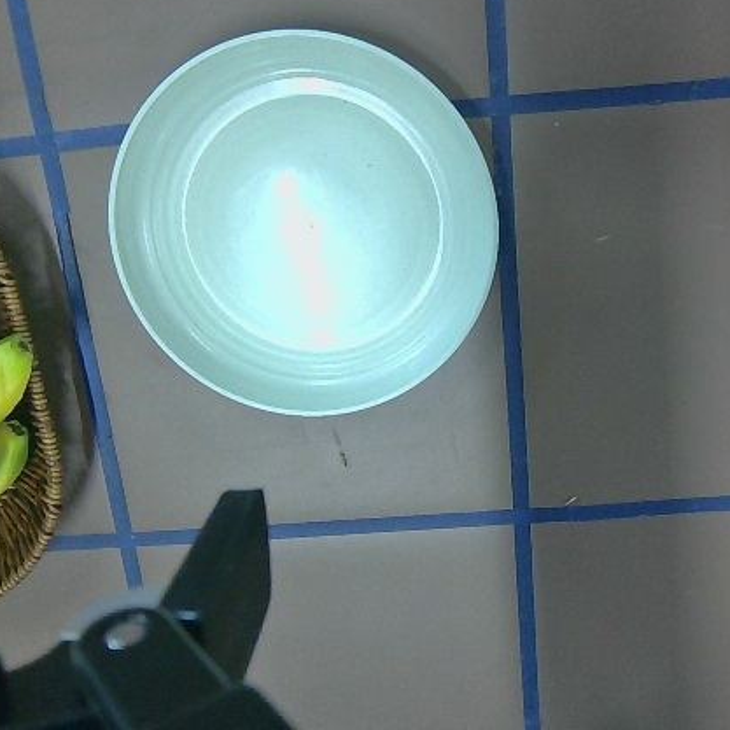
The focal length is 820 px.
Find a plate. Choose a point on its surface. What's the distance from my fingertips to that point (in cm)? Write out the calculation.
Where the fingertips would meet: at (512, 506), depth ≈ 15.9 cm
Plate: at (305, 205), depth ≈ 42.5 cm
Forward = object depth − fingertip depth = 42.5 − 15.9 = 26.6 cm
Right of the fingertips ≈ -8.8 cm
Down from the fingertips ≈ -9.1 cm
Straight-line distance = √(forward² + right² + down²) = √(26.6² + (-8.8)² + (-9.1)²) = 29.5 cm
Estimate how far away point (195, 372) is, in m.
0.427
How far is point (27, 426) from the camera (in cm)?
43.5
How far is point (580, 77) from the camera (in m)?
0.414
